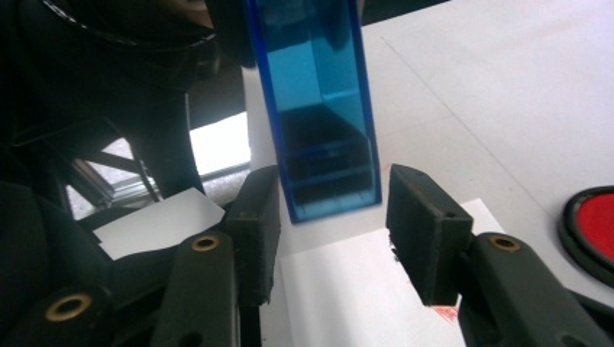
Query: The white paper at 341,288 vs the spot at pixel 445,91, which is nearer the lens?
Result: The white paper at 341,288
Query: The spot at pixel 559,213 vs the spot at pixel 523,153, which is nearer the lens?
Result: The spot at pixel 559,213
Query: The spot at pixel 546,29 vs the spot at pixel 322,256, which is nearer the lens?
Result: The spot at pixel 322,256
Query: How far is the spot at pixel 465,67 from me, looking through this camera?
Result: 33.7 centimetres
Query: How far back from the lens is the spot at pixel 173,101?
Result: 37.5 centimetres
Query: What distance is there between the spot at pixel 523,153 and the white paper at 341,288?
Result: 17.6 centimetres
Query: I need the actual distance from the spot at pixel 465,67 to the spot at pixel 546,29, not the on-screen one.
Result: 11.2 centimetres
